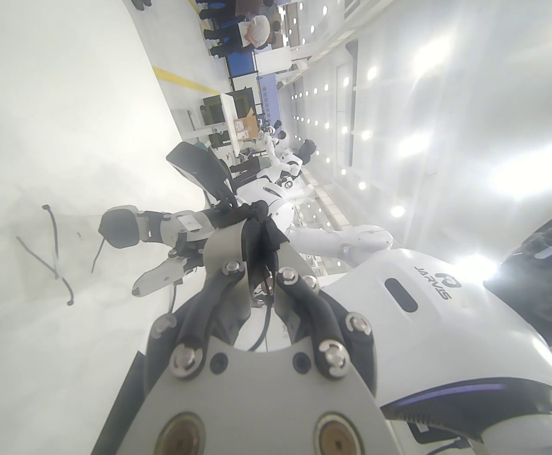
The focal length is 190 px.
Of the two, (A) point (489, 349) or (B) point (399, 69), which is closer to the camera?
(A) point (489, 349)

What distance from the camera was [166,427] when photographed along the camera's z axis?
0.047 metres

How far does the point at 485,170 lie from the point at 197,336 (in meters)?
3.947

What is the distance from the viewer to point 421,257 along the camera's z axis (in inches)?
15.37

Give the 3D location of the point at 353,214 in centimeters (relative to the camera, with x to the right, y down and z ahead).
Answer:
(237.0, -31.3, 515.2)

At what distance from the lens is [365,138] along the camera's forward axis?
177.79 inches

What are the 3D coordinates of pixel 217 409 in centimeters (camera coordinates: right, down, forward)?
(-1.2, 4.7, 4.9)

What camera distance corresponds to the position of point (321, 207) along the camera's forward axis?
214.77 inches

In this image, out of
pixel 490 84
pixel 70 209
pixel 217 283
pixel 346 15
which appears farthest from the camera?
pixel 346 15

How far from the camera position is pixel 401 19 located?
3.191 meters

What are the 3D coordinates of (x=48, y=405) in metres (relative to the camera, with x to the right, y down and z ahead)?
(-0.244, 0.201, 0.215)

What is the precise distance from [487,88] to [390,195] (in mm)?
2051

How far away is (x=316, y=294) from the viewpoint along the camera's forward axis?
0.267ft

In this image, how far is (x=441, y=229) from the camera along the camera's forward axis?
326.6cm

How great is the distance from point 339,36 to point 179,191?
574.9 centimetres

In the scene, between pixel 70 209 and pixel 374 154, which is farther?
pixel 374 154

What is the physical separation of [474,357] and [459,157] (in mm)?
3808

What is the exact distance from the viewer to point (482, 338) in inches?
10.60

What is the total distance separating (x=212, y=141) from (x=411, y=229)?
4.075 meters

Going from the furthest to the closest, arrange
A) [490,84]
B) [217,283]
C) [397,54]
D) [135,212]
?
1. [397,54]
2. [490,84]
3. [135,212]
4. [217,283]

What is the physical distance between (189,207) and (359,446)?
670mm

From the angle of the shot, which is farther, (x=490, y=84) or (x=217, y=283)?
(x=490, y=84)

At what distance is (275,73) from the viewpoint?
5450 millimetres
